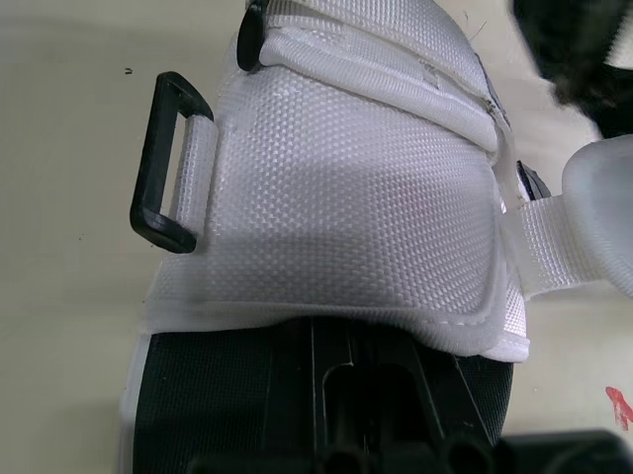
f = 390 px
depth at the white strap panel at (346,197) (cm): 7.1
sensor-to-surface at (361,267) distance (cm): 6.7
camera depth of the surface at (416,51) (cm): 8.8
